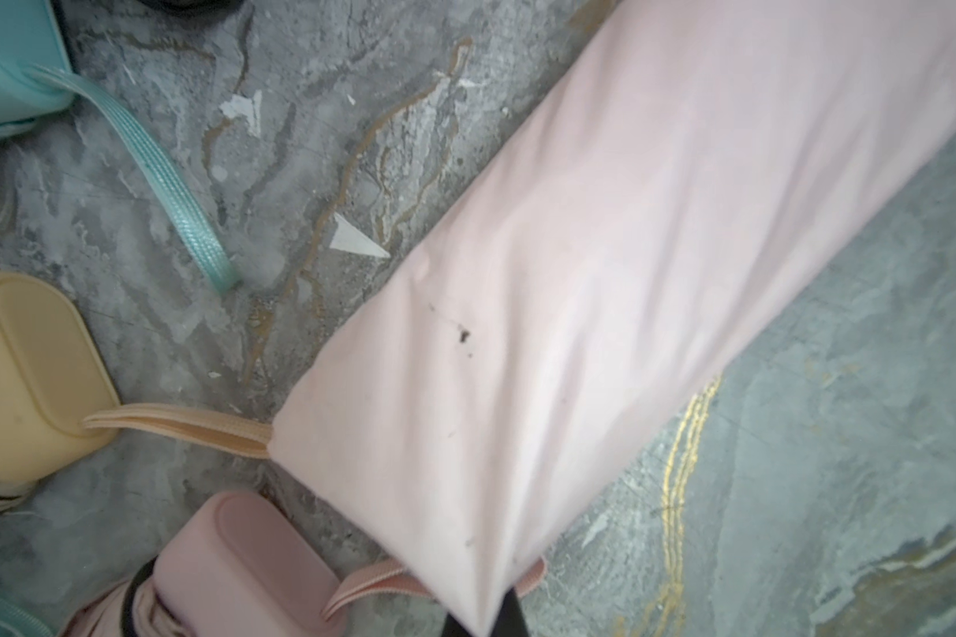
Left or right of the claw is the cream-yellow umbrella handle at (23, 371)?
left
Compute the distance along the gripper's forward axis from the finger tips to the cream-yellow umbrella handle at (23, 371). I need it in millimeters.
around 28 millimeters
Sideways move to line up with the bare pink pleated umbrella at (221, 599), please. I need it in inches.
left 2.7 inches
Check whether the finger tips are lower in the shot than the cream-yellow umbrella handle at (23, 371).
yes
